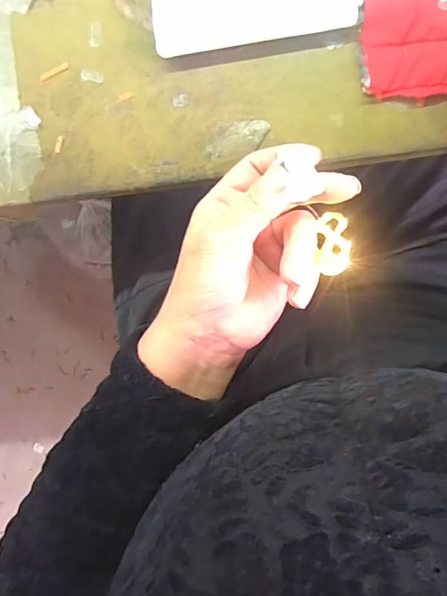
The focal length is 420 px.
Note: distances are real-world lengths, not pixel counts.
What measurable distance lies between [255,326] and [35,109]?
22.1cm

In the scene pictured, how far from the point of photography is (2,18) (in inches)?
11.30

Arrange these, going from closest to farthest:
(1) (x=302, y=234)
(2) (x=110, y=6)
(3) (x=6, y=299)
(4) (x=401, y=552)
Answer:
1. (4) (x=401, y=552)
2. (1) (x=302, y=234)
3. (2) (x=110, y=6)
4. (3) (x=6, y=299)

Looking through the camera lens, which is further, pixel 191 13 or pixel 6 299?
pixel 6 299

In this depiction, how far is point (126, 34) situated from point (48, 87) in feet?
0.22

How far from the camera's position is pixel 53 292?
3.634 ft

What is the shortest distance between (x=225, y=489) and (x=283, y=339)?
19.4 cm

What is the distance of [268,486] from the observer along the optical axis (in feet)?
0.55

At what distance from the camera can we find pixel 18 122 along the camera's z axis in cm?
29.2

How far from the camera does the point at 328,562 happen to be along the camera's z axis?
0.478 ft

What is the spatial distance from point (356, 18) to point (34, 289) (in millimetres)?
1050

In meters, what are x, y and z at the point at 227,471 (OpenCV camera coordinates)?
(0.002, 0.067, 0.178)

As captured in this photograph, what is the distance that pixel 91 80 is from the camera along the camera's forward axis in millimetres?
280

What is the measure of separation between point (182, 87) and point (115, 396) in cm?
20.4

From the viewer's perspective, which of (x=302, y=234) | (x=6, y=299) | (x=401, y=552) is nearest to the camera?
(x=401, y=552)

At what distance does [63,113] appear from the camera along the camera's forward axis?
0.940ft

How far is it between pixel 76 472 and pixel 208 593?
0.498 ft

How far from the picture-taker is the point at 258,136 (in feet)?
0.87

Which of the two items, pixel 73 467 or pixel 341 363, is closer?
pixel 73 467

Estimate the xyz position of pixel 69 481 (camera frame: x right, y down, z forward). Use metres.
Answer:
(-0.094, 0.109, 0.278)

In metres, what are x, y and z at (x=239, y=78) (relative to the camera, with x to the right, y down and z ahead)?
(0.011, -0.146, 0.261)

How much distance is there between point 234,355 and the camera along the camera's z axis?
10.20 inches

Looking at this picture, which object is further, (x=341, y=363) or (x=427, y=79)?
(x=341, y=363)
